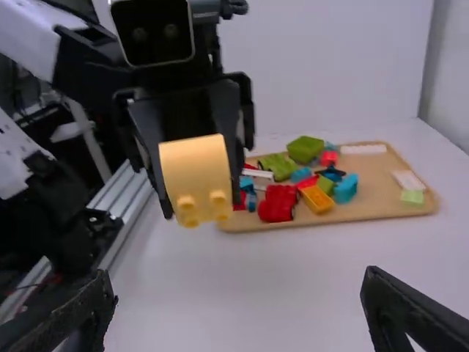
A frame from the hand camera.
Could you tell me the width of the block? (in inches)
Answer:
1.2
